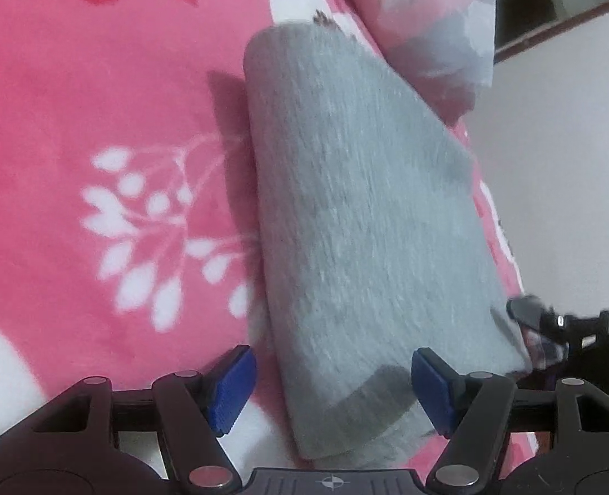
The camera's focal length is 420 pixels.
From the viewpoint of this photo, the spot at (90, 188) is 13.2 cm away.
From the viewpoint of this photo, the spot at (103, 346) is 11.3 cm away.
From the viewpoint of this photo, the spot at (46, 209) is 11.5 cm away.
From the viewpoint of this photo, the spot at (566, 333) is 24.2 cm away.
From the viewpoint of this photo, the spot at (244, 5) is 29.7 cm away.
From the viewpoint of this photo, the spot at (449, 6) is 51.2 cm away.
